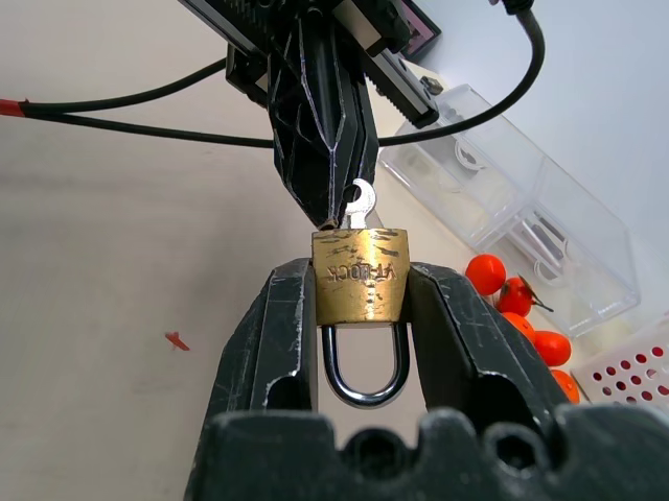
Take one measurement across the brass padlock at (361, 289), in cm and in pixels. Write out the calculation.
Actual size ≈ 2.3 cm
Opposite edges: (360, 228), (363, 322)
Size in pixels = sqrt((363 - 360)^2 + (322 - 228)^2) = 94 px
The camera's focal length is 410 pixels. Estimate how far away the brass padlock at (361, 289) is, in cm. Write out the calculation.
Distance = focal length * actual size / size in pixels = 410 * 2.3 / 94 = 10.0 cm
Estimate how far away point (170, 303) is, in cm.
24.1
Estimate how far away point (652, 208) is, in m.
0.536
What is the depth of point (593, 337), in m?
0.467
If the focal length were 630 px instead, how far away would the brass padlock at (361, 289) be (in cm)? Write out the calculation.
Distance = focal length * actual size / size in pixels = 630 * 2.3 / 94 = 15.4 cm
